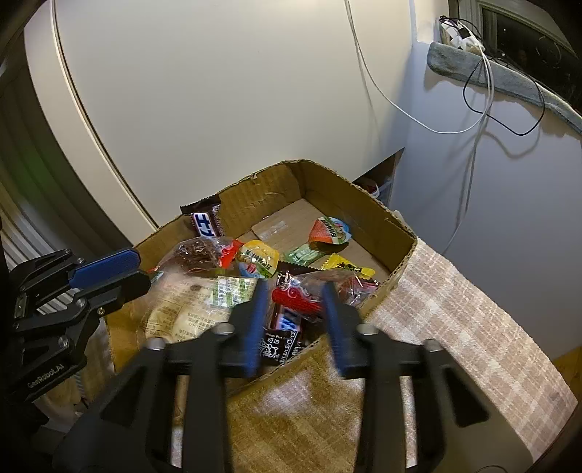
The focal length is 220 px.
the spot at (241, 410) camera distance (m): 0.139
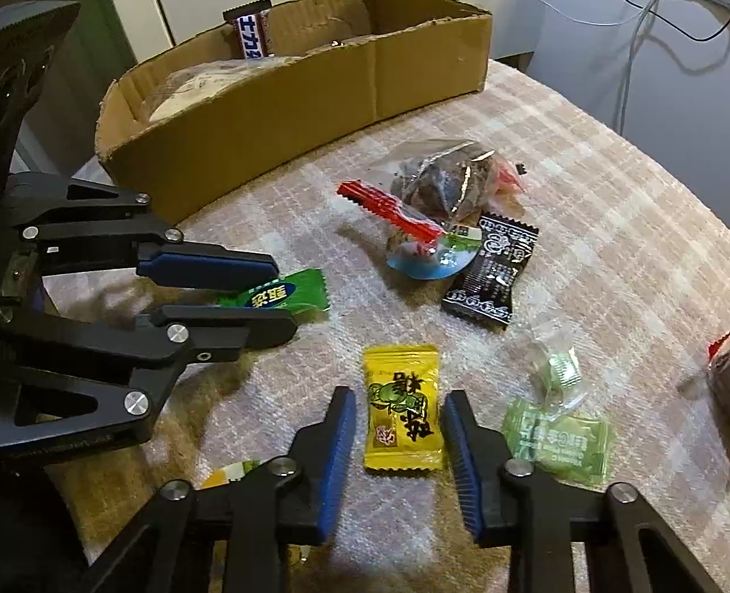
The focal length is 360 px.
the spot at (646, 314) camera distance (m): 0.129
